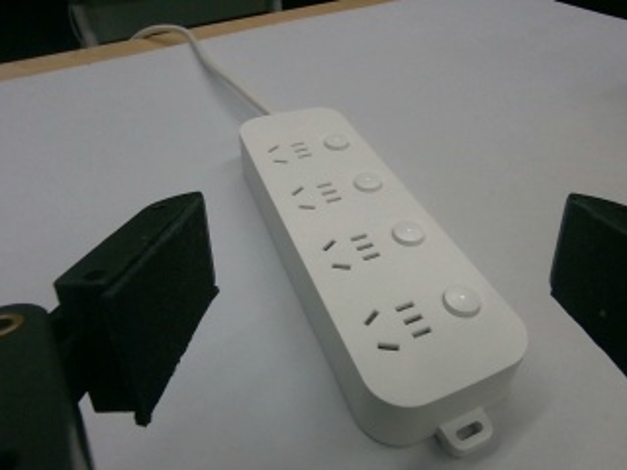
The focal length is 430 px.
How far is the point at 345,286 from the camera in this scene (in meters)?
0.175

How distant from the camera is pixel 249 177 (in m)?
0.266

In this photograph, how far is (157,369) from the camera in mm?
80

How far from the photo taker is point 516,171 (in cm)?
28.4

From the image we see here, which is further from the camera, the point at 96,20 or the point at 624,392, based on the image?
the point at 96,20

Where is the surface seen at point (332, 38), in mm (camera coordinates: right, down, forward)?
(22, -226, 488)

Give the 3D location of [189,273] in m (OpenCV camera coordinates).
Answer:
(-0.026, 0.008, 0.092)

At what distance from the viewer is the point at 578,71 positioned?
0.412m

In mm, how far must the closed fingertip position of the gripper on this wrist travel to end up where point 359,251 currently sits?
80

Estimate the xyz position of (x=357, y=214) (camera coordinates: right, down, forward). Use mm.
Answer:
(22, -10, 208)

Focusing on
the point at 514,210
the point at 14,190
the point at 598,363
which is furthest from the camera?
the point at 14,190

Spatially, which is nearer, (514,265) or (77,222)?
(514,265)

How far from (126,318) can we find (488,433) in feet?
0.454

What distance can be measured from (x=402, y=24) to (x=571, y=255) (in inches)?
20.49

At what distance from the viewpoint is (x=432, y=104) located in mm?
359

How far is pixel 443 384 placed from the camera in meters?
0.142

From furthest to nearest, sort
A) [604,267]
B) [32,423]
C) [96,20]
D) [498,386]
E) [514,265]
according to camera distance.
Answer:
[96,20] > [514,265] > [498,386] > [604,267] > [32,423]

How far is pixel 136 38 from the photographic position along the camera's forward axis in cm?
52.4

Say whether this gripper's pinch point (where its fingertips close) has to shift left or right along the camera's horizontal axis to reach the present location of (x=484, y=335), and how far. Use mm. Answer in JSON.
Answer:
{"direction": "right", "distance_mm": 45}

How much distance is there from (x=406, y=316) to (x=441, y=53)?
15.06 inches

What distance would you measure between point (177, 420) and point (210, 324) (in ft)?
0.146

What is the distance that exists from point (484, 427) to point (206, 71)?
15.13 inches

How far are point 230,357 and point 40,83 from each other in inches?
13.94

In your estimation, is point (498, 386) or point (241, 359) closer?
point (498, 386)

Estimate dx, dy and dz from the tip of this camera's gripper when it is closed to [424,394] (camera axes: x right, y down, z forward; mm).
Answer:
(17, 52, 30)

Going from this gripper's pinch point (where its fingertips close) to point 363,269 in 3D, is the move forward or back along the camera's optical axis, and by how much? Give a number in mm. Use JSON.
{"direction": "forward", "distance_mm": 72}

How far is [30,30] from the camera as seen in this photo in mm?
1578
